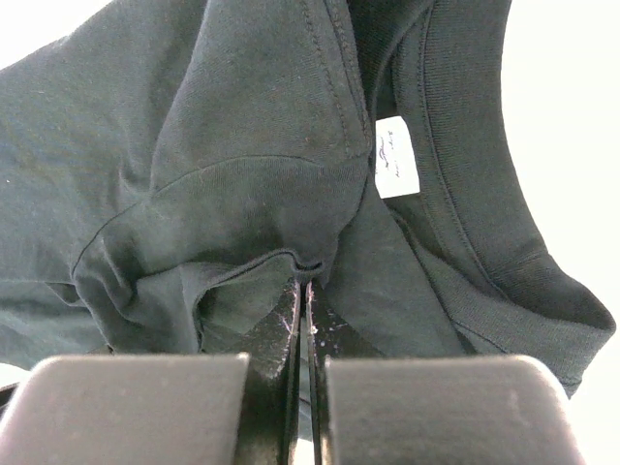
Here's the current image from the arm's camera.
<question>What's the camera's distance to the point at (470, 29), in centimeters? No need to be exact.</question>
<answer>12 cm.</answer>
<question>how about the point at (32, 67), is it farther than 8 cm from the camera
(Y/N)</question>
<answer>Y.</answer>
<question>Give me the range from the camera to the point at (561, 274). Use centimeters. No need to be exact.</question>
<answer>13 cm.</answer>
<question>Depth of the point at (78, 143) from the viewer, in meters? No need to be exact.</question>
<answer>0.20 m.</answer>
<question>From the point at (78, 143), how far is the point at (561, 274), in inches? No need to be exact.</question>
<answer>9 in.</answer>
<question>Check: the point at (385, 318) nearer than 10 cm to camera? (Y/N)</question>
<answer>N.</answer>
